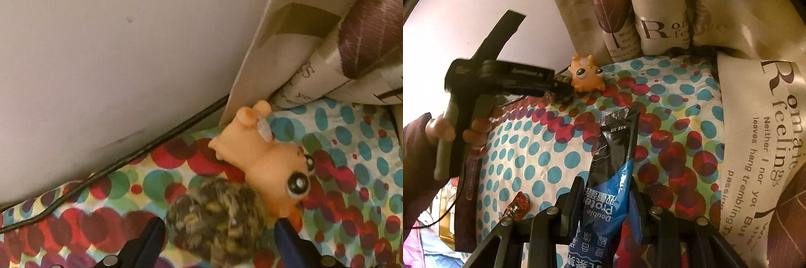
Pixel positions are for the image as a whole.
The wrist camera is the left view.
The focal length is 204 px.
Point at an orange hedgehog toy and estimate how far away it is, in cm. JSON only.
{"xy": [266, 165], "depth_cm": 11.9}
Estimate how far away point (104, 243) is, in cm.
12.6
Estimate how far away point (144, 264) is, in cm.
7.8
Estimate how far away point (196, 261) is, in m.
0.133
